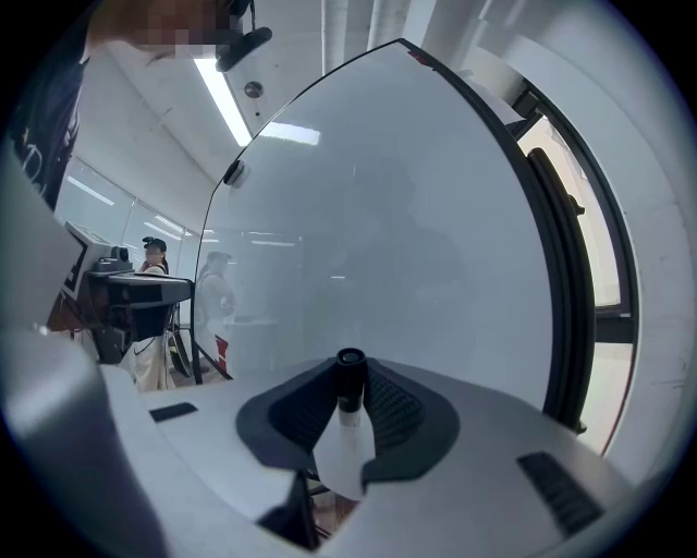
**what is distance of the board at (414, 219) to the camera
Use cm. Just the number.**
15

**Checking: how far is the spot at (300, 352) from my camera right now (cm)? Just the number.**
22

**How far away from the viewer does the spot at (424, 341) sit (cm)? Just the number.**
14

